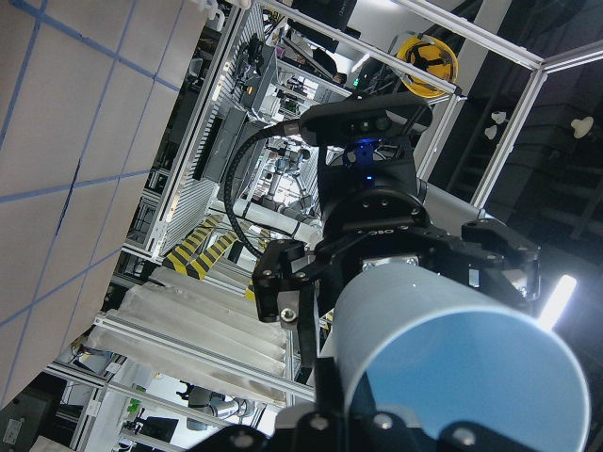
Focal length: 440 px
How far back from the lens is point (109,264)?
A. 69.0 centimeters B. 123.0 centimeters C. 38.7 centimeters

B.

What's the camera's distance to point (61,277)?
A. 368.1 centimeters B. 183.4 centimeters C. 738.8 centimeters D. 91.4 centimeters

D.

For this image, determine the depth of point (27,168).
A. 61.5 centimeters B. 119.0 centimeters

A.

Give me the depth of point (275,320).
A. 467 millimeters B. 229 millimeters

B.

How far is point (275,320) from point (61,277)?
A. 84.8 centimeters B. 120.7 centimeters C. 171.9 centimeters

A.

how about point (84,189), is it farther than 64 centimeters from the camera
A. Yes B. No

A.

